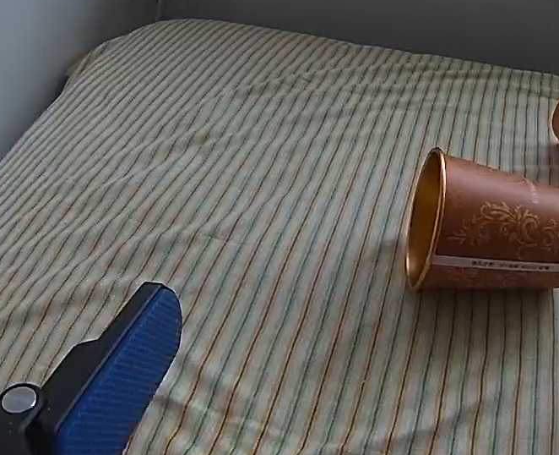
Based on this photo, what's the distance between point 499,237 and point 523,330? Use cm. Format: JSON
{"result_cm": 6}
depth of point 47,339
Use cm. Format: JSON
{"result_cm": 25}
So which is further, point 216,200 or point 499,237? Format: JSON
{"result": "point 216,200"}
